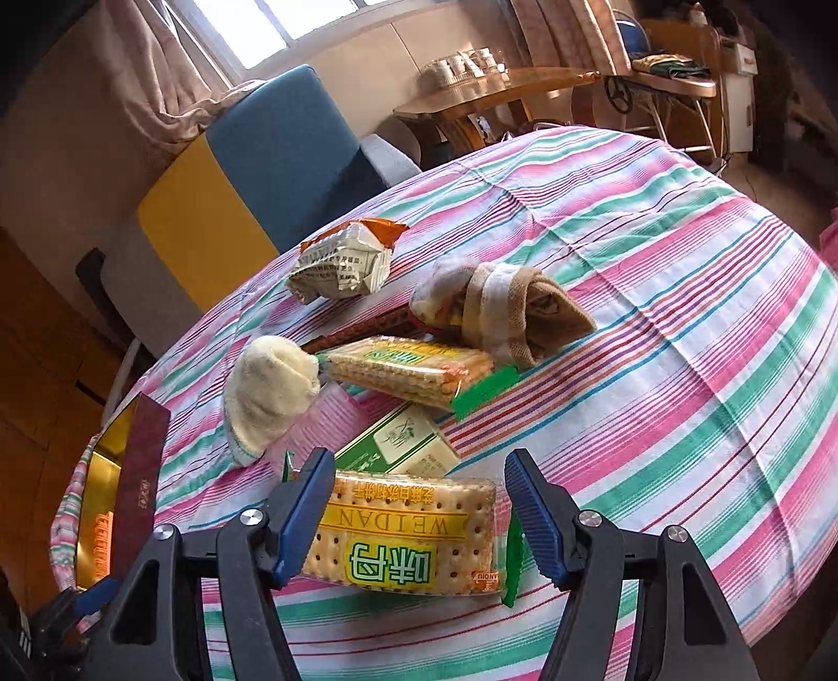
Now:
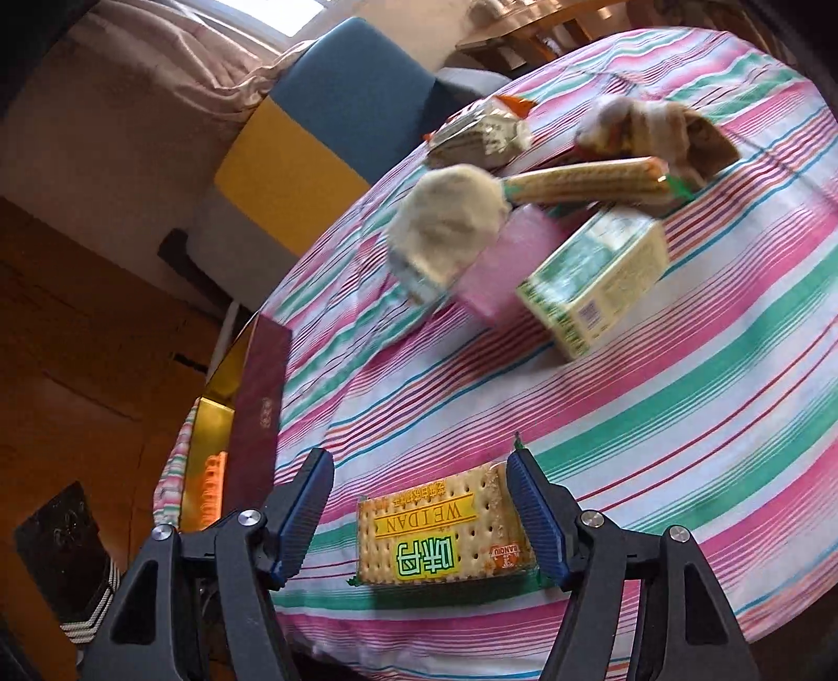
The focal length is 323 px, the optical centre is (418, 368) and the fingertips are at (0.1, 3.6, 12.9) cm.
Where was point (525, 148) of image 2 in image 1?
[377, 287]
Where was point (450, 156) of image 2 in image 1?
[309, 283]
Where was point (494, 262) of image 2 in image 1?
[302, 437]
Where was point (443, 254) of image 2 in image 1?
[257, 429]
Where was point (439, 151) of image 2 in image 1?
[299, 277]
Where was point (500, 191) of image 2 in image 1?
[314, 369]
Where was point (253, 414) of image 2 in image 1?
[134, 488]
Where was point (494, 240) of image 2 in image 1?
[302, 418]
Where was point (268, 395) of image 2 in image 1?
[146, 476]
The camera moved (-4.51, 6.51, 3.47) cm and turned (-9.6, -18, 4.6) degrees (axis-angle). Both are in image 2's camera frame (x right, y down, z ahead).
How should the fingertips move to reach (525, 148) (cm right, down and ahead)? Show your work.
In image 1: (377, 287)
Lens distortion: too large to triangulate
Depth ≈ 18.7 cm
Right of the camera ≈ 7.9 cm
Down from the camera ≈ -16.1 cm
From the fingertips = (right, down, depth) - fingertips = (7.9, -16.1, 18.7) - (0.1, 3.6, 12.9) = (7.8, -19.7, 5.8) cm
Is that point where the fingertips would close? no
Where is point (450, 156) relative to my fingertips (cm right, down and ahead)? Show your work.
In image 1: (309, 283)
Lens distortion: too large to triangulate
Depth ≈ 22.7 cm
Right of the camera ≈ 2.7 cm
Down from the camera ≈ -17.7 cm
From the fingertips = (right, down, depth) - fingertips = (2.7, -17.7, 22.7) - (0.1, 3.6, 12.9) = (2.6, -21.3, 9.8) cm
Is that point where the fingertips would close? no
